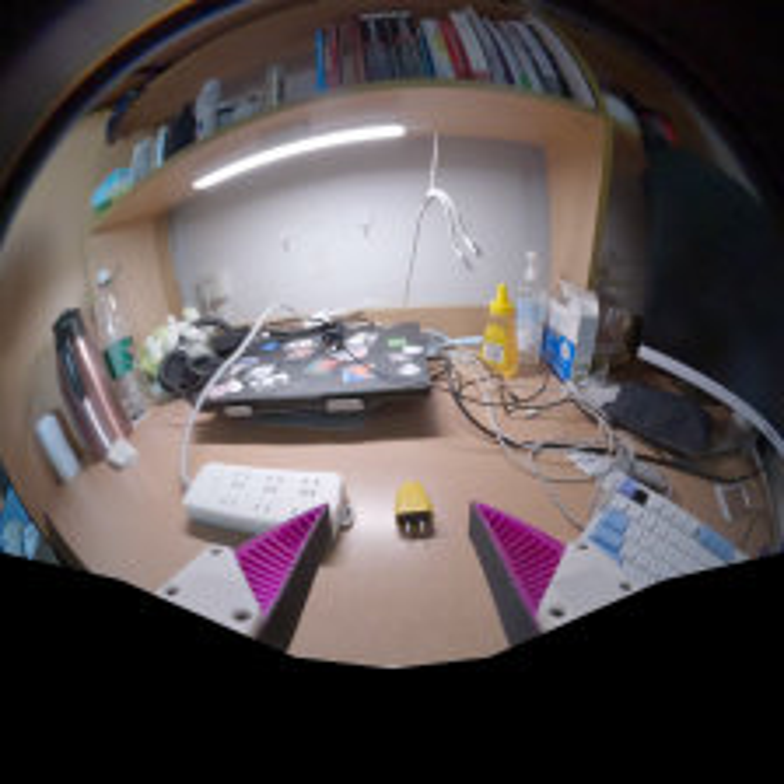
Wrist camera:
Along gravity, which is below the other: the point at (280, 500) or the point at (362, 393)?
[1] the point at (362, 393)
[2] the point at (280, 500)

2

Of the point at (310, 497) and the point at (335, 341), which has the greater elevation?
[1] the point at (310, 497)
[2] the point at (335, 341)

2

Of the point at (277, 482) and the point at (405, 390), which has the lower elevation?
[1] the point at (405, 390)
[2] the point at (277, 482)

2

